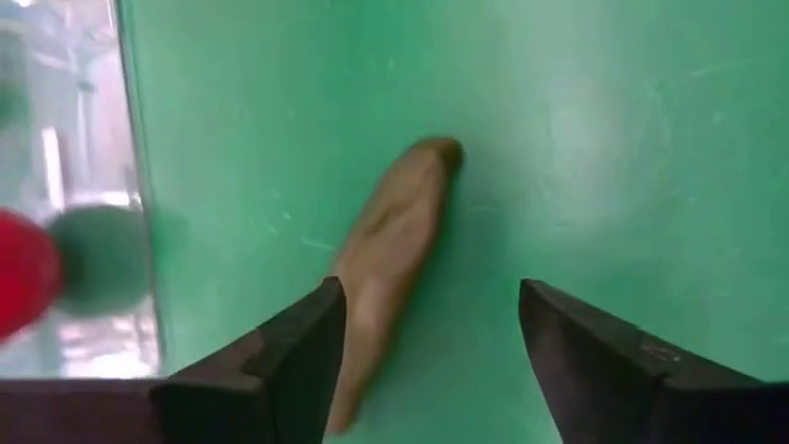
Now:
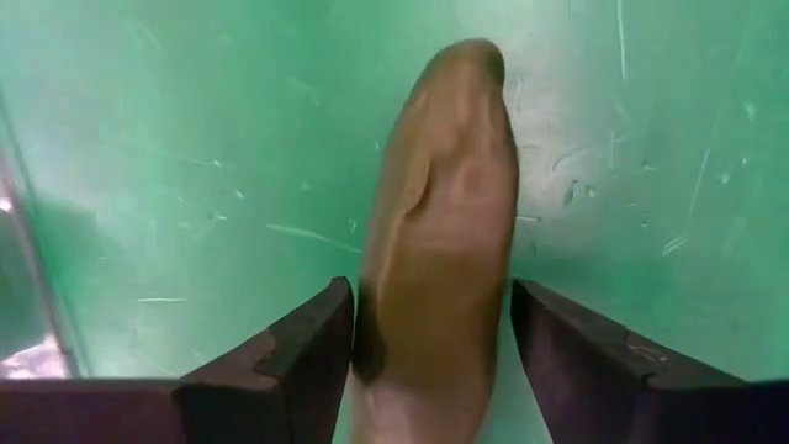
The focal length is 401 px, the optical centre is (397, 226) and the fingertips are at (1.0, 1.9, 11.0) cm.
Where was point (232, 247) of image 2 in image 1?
[277, 252]
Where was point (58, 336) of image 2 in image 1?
[157, 316]
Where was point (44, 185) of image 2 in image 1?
[161, 198]
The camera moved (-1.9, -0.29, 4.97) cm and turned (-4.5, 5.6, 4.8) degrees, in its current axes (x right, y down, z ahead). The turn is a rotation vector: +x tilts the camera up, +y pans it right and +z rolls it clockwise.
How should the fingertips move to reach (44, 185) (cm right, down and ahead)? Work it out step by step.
Match in image 1: (161, 198)
Lens distortion: small
Without the rotation = (161, 198) rotated by (4.5, -5.6, -4.8) degrees = (100, 186)
Disparity in x = 100 - 44 = 56 px
Pixels from centre = 100 - 397 = -297 px
Depth = (focal length * move right - pixels from centre * move ahead) / disparity = (401 * (-1.9) - (-297) * 4.97) / 56 = (-761.9 - (-1476.09)) / 56 = 714.19 / 56 = 12.8 cm
Right of the camera = (x - centre x) * depth / focal length = (44 - 397) * 12.8 / 401 = -11.3 cm
Down from the camera = (y - centre y) * depth / focal length = (185 - 226) * 12.8 / 401 = -1.3 cm
Offset = (right, down, depth) - fingertips = (-11.3, -1.3, 12.8) - (1.0, 1.9, 11.0) = (-12.3, -3.2, 1.8) cm
Between the fingers? no
